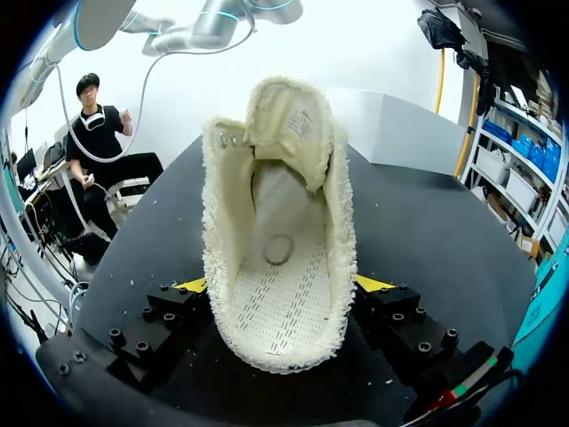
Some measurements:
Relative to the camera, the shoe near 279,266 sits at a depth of 5 inches.
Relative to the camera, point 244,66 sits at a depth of 40 inches.
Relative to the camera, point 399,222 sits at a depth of 7 inches.
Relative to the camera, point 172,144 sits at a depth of 50 inches.
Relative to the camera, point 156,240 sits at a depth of 6 inches.
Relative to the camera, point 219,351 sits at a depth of 3 inches.
